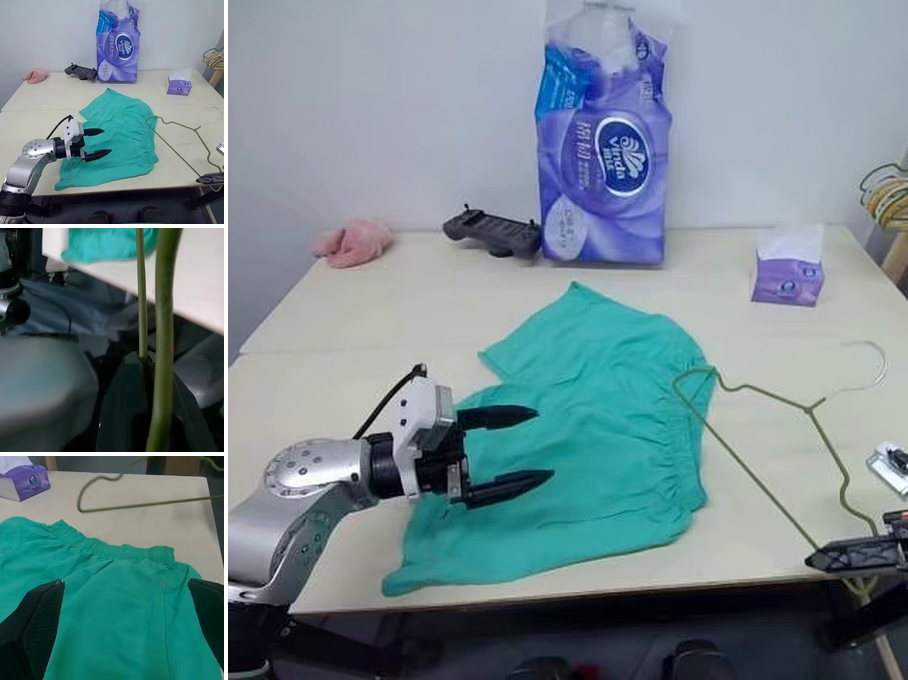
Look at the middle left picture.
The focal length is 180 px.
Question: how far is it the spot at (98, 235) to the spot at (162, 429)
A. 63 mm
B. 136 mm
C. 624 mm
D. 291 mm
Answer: D.

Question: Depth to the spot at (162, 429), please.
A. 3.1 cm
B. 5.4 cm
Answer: B.

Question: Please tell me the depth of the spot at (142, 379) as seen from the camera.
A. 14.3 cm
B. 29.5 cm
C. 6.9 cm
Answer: C.

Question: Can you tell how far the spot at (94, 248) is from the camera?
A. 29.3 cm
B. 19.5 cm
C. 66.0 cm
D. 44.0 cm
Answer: A.

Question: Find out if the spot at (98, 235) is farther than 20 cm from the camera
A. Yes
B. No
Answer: A.

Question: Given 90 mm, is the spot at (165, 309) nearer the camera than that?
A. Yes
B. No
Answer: A.

